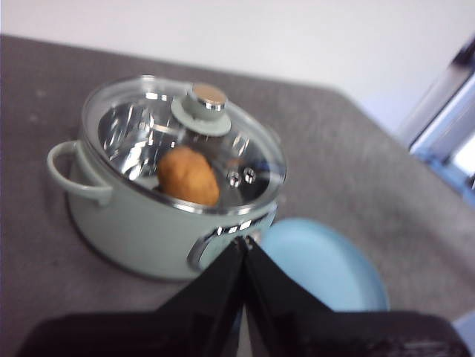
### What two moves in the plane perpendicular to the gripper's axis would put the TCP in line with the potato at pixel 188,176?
63 mm left / 63 mm down.

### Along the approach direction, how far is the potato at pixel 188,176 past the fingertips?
252 mm.

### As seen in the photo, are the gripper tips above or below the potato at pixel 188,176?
Below.

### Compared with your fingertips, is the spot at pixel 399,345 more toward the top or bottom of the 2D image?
Bottom.

